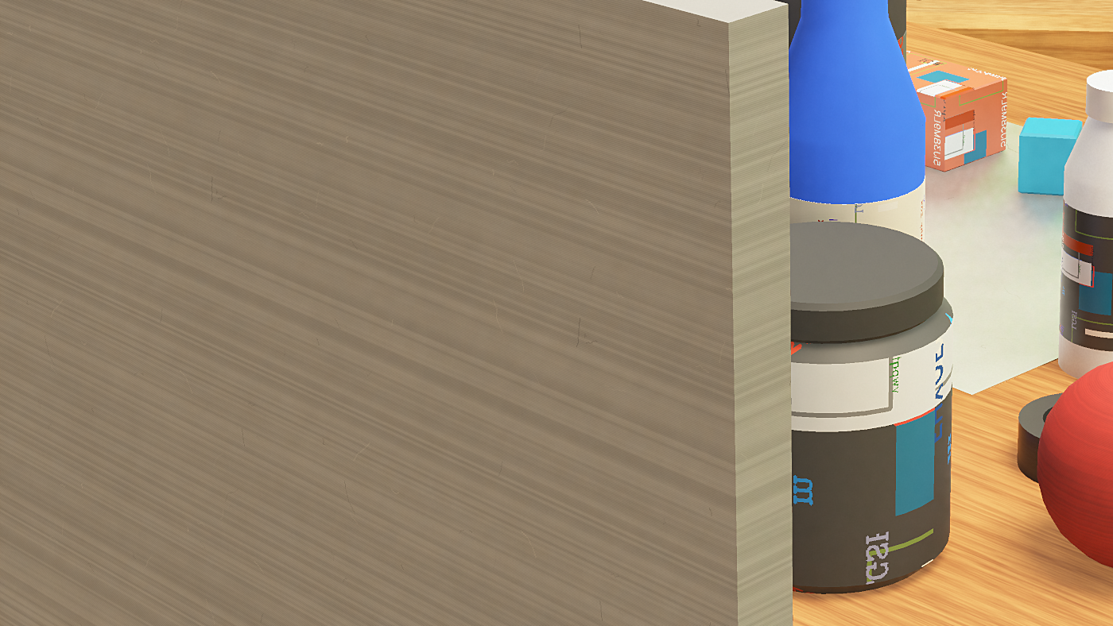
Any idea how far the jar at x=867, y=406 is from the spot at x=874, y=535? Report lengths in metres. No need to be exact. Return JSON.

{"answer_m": 0.05}

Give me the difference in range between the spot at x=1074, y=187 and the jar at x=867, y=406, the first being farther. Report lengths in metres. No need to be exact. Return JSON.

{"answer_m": 0.17}

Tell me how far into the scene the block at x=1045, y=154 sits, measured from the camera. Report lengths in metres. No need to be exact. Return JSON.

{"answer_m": 1.36}

